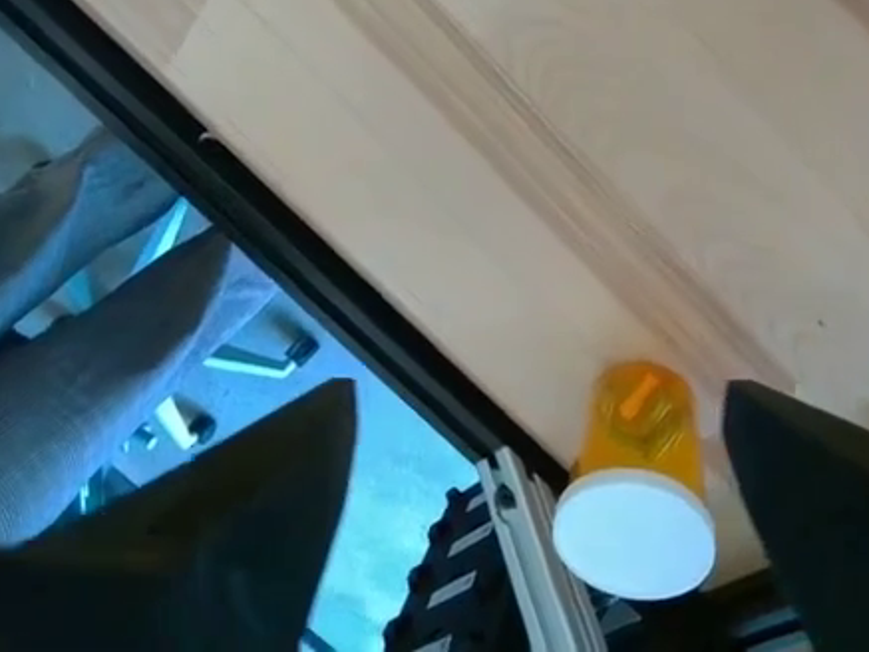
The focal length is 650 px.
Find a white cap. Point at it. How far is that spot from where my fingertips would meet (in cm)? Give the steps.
Where the fingertips would meet: pixel (554, 399), depth: about 10.9 cm
White cap: pixel (645, 478), depth: about 17.1 cm
Ahead = object depth - fingertip depth = 17.1 - 10.9 = 6.2 cm
Right of the fingertips: about 3.0 cm
Down from the fingertips: about 3.2 cm
Distance = sqrt(ahead^2 + right^2 + down^2) = sqrt(6.2^2 + 3.0^2 + 3.2^2) = 7.6 cm
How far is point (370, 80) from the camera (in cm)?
20.6
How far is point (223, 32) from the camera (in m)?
0.212
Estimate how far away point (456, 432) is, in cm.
25.8
